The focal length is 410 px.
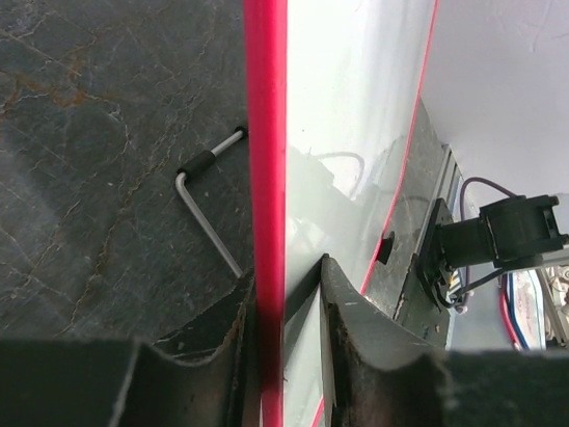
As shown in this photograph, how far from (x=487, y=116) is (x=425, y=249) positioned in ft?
1.218

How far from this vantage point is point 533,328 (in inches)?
36.71

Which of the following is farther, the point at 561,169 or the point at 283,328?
the point at 561,169

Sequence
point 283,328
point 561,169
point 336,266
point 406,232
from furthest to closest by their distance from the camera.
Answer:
point 561,169
point 406,232
point 336,266
point 283,328

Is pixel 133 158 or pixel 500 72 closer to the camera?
pixel 133 158

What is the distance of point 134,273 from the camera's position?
0.203m

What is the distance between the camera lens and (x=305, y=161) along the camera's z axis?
110 millimetres

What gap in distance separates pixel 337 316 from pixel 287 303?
0.020m

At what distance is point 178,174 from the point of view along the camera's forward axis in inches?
9.47

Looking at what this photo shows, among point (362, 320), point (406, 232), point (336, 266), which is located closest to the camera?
point (362, 320)

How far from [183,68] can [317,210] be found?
0.592 feet

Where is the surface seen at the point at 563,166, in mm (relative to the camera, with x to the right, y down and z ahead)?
(525, -88, 743)

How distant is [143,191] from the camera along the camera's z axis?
0.719 feet

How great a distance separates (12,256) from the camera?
0.164 meters

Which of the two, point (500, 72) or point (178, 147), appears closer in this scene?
point (178, 147)

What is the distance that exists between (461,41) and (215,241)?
2.124ft

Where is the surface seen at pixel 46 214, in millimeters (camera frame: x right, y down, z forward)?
(-103, 0, 178)

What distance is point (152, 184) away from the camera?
22.5 centimetres

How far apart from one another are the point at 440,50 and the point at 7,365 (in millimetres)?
803

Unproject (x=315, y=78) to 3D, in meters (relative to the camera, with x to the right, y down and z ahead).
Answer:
(0.008, -0.035, 0.104)

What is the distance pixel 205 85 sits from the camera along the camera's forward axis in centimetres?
27.9

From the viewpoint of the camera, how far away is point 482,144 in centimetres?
77.5

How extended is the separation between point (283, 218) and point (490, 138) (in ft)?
2.600
